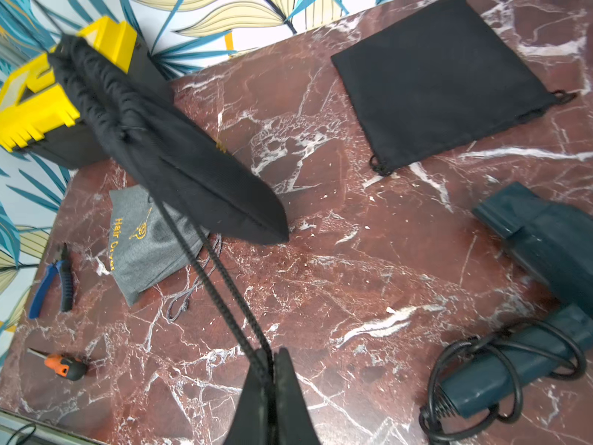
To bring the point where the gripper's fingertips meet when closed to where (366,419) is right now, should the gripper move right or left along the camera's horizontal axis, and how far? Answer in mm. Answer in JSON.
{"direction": "right", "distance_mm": 86}

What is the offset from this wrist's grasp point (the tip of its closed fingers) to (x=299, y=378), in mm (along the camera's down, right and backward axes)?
(133, 12, -222)

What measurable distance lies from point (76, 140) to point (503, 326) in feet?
2.53

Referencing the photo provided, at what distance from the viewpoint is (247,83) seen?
519mm

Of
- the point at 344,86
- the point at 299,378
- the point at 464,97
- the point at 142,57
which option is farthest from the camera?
the point at 142,57

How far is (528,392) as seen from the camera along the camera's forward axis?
0.27 m

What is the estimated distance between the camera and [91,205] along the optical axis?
54.4 centimetres

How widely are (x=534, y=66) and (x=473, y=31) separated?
9.3cm

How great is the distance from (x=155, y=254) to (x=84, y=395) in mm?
275

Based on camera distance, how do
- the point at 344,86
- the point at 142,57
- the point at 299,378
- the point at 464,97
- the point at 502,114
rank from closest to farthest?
1. the point at 299,378
2. the point at 502,114
3. the point at 464,97
4. the point at 344,86
5. the point at 142,57

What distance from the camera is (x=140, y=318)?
0.41 m

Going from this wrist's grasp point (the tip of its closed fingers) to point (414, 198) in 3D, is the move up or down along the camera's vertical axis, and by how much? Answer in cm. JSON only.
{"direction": "up", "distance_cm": 8.0}

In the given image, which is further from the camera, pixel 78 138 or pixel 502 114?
pixel 78 138

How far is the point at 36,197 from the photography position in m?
0.58

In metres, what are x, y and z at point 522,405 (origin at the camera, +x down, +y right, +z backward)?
(0.139, 0.182, -0.228)

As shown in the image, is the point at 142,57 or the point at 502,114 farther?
the point at 142,57

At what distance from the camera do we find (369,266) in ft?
1.11

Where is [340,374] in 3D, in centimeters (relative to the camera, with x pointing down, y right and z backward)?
(16.9, 5.0, -30.8)

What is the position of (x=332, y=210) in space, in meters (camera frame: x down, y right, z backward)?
(-0.017, 0.050, -0.377)

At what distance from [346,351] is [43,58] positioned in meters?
0.76

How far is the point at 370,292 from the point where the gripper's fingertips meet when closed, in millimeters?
256

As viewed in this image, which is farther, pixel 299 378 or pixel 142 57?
pixel 142 57

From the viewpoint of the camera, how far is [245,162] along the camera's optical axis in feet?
1.48

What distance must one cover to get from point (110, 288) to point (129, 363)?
145mm

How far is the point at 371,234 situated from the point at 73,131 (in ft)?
1.98

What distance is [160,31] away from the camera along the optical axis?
1.745 ft

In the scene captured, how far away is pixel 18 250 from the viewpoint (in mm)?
545
